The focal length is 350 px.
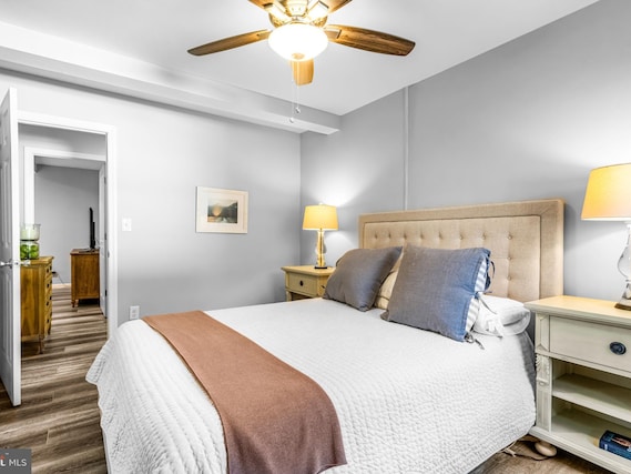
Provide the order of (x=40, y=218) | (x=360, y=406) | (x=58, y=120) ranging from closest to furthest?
(x=360, y=406) → (x=58, y=120) → (x=40, y=218)

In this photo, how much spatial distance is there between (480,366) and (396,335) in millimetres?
386

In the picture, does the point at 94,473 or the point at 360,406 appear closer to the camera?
the point at 360,406

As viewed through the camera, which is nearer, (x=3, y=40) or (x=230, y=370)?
(x=230, y=370)

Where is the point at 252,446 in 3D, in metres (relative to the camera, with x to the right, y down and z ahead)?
(-0.17, 0.55, 0.92)

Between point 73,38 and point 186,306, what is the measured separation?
2.34 metres

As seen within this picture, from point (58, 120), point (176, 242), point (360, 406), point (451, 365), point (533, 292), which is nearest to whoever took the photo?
point (360, 406)

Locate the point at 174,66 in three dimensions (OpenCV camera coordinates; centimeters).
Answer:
(-108, -131, 266)

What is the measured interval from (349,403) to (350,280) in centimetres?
130

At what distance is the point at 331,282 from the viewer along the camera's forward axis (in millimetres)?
2612

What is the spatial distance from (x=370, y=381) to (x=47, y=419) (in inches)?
81.9

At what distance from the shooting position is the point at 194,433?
90 cm

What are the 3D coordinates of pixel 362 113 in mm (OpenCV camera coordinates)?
(448, -1190, 3398)

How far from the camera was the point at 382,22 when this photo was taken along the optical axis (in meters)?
2.10

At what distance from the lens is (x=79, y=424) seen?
203 cm

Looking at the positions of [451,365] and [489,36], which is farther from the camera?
[489,36]

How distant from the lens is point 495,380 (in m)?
1.60

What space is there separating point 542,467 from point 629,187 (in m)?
1.35

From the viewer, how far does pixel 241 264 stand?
12.5 ft

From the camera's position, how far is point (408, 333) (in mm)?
1786

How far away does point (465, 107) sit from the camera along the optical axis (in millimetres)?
2546

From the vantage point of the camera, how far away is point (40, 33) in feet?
7.26

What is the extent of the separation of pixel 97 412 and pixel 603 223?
316 cm
